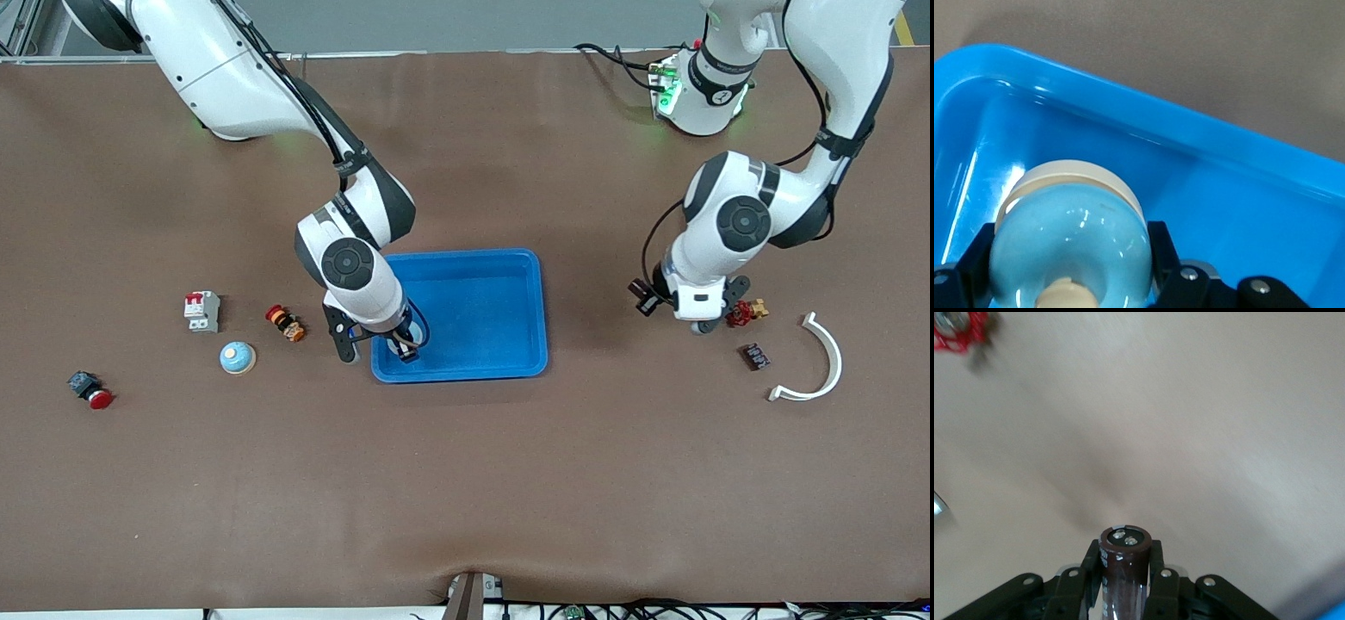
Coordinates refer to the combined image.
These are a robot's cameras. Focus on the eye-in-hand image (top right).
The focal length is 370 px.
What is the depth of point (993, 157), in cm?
17.9
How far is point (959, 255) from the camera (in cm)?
19.1
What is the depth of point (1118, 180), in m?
0.14
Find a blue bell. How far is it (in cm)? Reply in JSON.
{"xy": [1068, 248], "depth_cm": 11.2}
